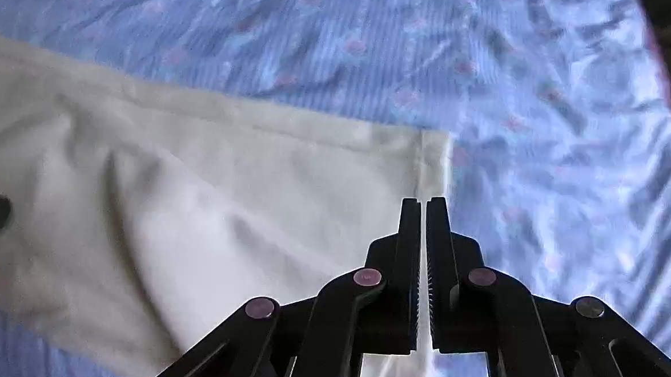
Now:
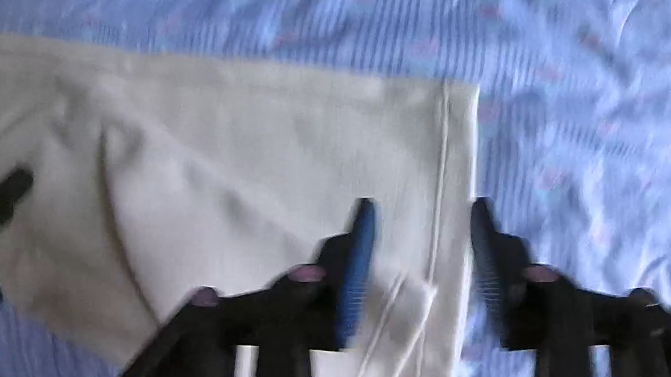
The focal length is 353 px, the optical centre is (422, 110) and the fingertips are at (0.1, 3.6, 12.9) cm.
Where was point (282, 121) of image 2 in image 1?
[281, 156]
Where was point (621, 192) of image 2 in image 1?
[571, 227]
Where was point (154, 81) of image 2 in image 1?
[161, 111]
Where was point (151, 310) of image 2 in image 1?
[161, 322]
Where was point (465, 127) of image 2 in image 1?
[439, 169]
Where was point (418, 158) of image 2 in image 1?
[397, 194]
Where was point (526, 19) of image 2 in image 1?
[494, 74]
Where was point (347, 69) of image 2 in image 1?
[339, 114]
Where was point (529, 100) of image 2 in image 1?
[493, 146]
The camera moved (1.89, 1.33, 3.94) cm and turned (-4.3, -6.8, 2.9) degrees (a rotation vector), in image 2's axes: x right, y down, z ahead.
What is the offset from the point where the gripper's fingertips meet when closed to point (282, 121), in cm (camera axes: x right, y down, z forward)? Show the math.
Match in image 1: (281, 156)
Lens distortion: small
Corrected for the turn = (281, 156) rotated by (4.3, 6.8, -2.9) degrees = (330, 134)
Parallax in x = 330 − 282 = 48 px
Pixels from centre = 330 − 422 = -92 px
Depth = (focal length × move right − pixels from centre × move ahead) / parallax = (353 × 1.89 − (-92) × 3.94) / 48 = (667.17 − (-362.48)) / 48 = 1029.65 / 48 = 21.5 cm
Right of the camera ≈ -9.1 cm
Down from the camera ≈ 0.7 cm
From the fingertips = (right, down, depth) − fingertips = (-9.1, 0.7, 21.5) − (0.1, 3.6, 12.9) = (-9.2, -2.9, 8.6) cm
If I closed now, would that point be between the fingertips? no
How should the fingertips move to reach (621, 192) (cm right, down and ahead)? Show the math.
Match in image 1: (571, 227)
Lens distortion: too large to triangulate
Depth ≈ 24.1 cm
Right of the camera ≈ 15.7 cm
Down from the camera ≈ 6.5 cm
From the fingertips = (right, down, depth) − fingertips = (15.7, 6.5, 24.1) − (0.1, 3.6, 12.9) = (15.6, 2.9, 11.2) cm
If I closed now, would that point be between the fingertips? no
